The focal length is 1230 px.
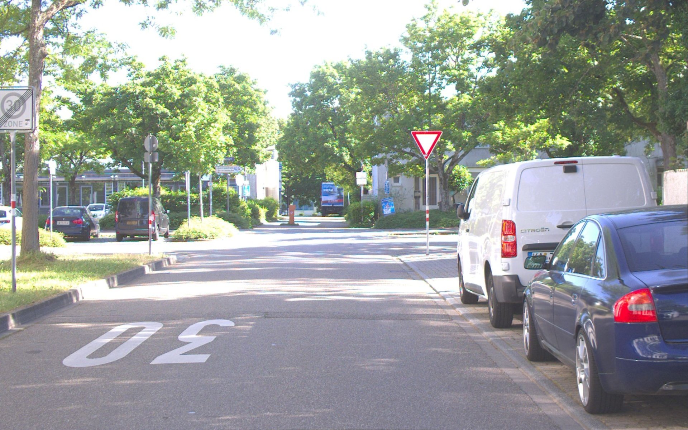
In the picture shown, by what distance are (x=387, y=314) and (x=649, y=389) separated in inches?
338

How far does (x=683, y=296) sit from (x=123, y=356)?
20.2ft

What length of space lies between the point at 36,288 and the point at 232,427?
10860 mm

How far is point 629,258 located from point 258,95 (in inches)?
2092

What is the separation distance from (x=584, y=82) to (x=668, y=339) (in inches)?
1124

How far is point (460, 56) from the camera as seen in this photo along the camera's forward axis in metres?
61.1

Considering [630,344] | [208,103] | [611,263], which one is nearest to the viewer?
[630,344]

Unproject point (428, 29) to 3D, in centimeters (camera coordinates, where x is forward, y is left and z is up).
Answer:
(5919, -418, 868)

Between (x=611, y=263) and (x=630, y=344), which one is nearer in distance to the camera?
(x=630, y=344)

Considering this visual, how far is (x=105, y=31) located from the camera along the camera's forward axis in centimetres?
2698

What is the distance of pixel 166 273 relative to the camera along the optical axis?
25.2 meters

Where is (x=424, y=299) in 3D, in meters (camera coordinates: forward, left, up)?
(18.73, -1.26, -1.34)

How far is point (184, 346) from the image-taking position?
41.7ft

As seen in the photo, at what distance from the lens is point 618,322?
25.8 feet

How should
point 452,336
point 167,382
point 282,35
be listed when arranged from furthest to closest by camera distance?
point 282,35 > point 452,336 > point 167,382

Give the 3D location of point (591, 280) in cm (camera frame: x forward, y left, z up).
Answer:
(916, -186, -51)

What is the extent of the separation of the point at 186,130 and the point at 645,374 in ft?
144

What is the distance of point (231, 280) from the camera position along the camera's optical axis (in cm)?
2233

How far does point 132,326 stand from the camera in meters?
14.8

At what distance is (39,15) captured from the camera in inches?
1047

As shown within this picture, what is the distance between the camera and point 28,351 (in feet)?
41.3

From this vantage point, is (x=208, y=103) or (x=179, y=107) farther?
(x=179, y=107)

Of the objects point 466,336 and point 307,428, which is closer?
point 307,428
